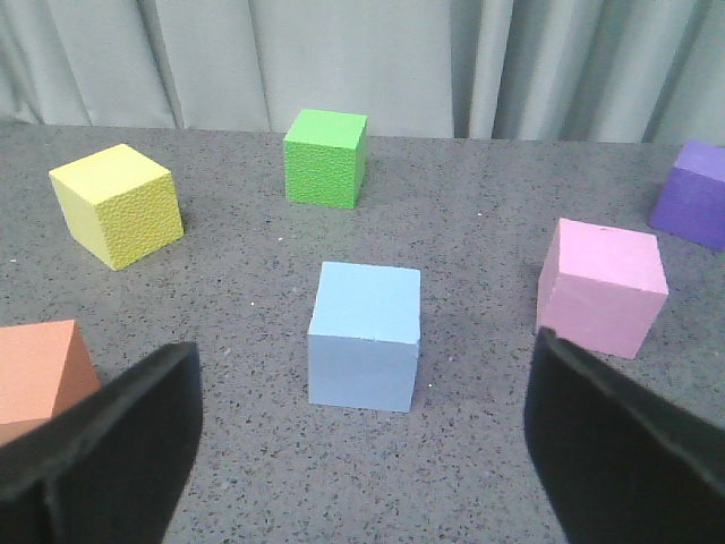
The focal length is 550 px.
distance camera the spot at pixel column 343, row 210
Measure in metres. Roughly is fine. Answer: Close to 0.48 m.
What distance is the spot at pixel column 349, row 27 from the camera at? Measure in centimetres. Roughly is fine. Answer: Somewhere near 53 cm.
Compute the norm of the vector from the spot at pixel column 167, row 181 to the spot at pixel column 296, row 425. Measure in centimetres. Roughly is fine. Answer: 21 cm
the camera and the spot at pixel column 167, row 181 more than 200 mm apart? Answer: Yes.
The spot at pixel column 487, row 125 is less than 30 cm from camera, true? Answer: No.
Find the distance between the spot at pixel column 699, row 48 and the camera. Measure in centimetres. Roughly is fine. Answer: It's about 58 cm away.
